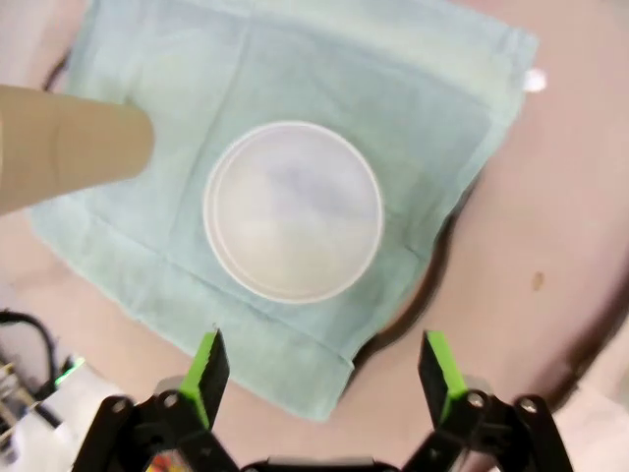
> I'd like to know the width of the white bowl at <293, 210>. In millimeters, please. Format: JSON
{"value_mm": 124}
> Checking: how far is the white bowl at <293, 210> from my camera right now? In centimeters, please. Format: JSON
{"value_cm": 25.7}
